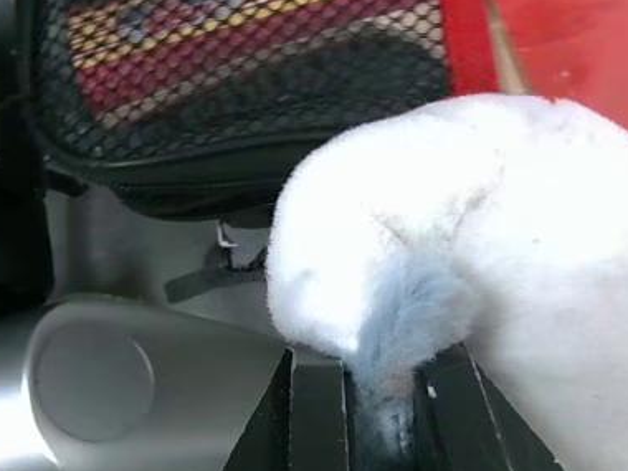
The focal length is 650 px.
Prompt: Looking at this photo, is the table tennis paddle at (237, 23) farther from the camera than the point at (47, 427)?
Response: no

